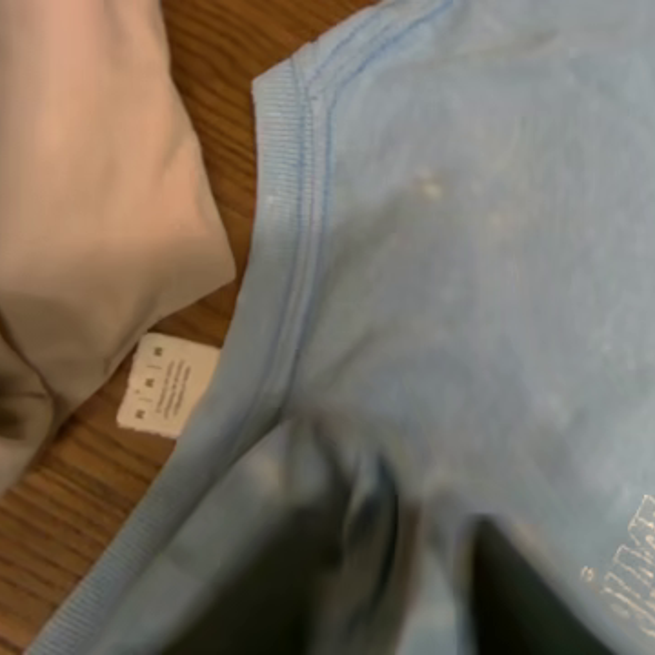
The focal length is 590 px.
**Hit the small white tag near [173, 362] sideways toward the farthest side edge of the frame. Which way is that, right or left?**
right

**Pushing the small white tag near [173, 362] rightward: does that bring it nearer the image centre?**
yes

